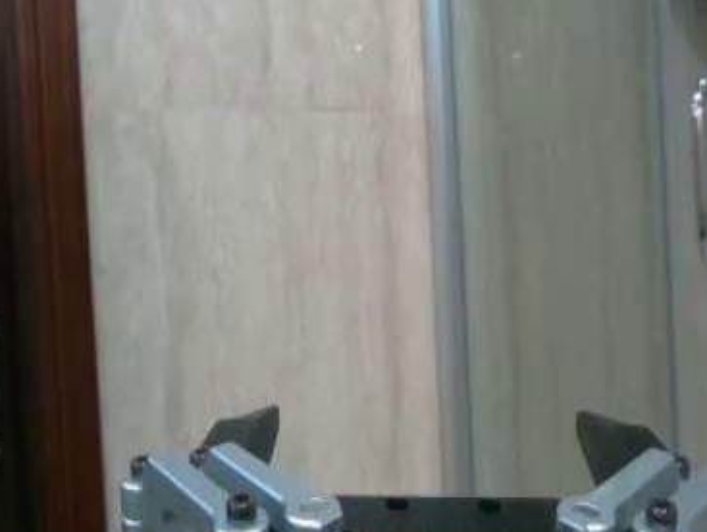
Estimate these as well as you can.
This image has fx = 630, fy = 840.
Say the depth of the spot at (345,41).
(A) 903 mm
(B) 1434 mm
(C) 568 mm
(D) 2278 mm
(A)
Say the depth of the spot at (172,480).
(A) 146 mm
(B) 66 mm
(A)
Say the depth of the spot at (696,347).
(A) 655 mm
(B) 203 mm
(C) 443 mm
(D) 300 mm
(A)
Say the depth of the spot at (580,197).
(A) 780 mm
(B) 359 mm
(A)
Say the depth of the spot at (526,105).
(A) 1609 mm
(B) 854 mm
(B)
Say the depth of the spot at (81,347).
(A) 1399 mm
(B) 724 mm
(B)
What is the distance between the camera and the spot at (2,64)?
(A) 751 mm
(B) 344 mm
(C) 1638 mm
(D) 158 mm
(A)
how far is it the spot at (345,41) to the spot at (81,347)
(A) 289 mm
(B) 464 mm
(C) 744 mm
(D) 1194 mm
(B)
